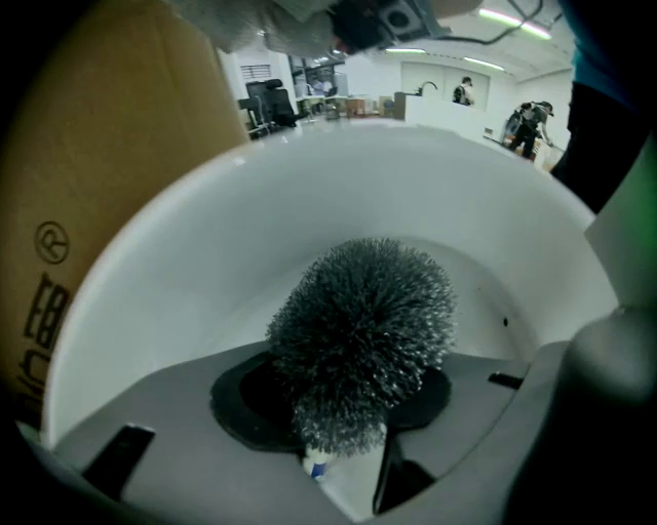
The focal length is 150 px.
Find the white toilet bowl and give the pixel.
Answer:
(308, 195)

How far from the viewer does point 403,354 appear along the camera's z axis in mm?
79

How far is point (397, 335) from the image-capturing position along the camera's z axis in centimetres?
8.3

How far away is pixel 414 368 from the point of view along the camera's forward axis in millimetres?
74

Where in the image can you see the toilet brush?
[364, 318]

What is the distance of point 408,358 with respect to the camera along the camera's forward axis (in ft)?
0.254
